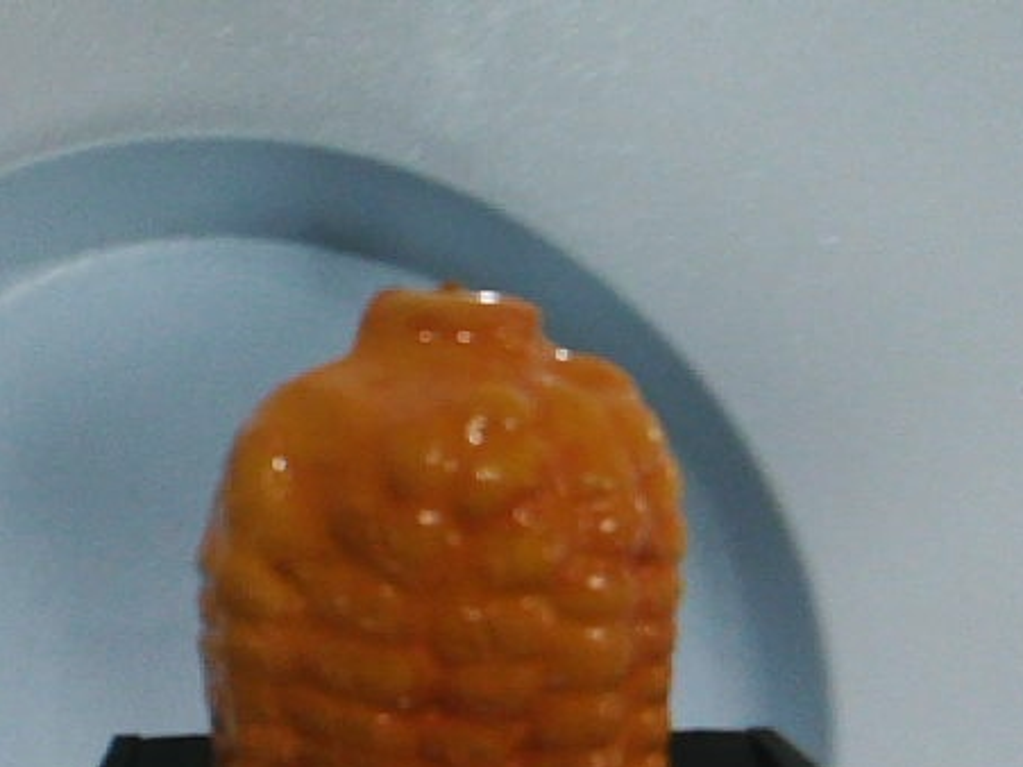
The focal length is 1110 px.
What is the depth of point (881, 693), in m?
0.18
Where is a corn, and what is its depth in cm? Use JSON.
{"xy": [445, 543], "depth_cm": 8.5}
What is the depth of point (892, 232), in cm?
18.2
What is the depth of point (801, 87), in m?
0.18
